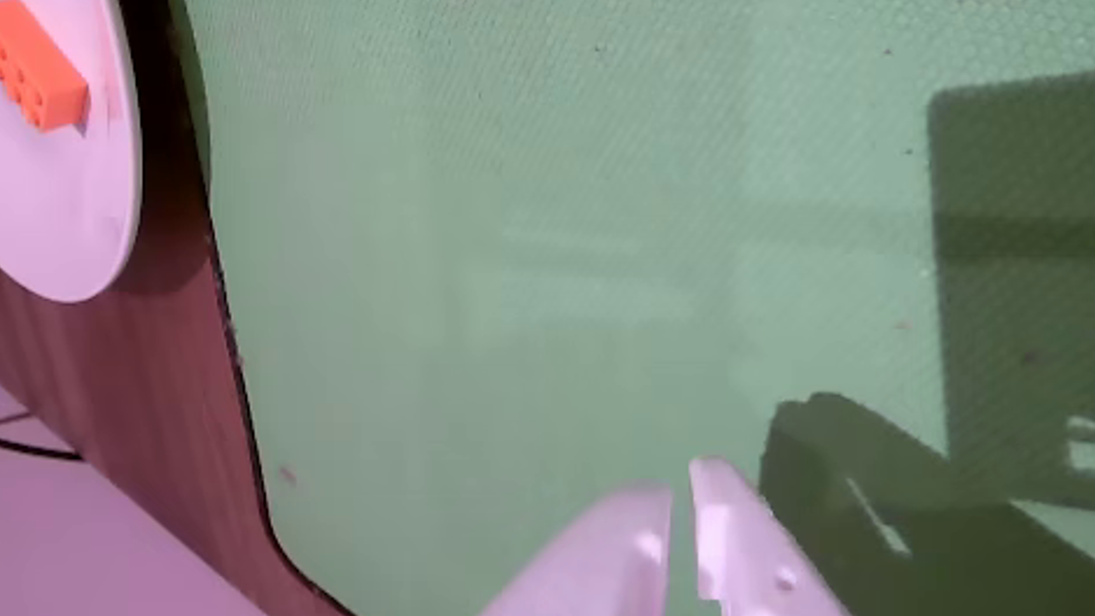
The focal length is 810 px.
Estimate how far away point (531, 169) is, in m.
0.14
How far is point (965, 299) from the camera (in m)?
0.10
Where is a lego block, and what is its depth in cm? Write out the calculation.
Location: (40, 82)
Endpoints: (3, 83), (55, 43)
Size in the image = sqrt((55 - 3)**2 + (83 - 43)**2) = 66 px
Real size ~ 1.8 cm
Depth = focal length * real size / size in the image = 810 * 1.8 / 66 = 22.1 cm
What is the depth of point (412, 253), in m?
0.17
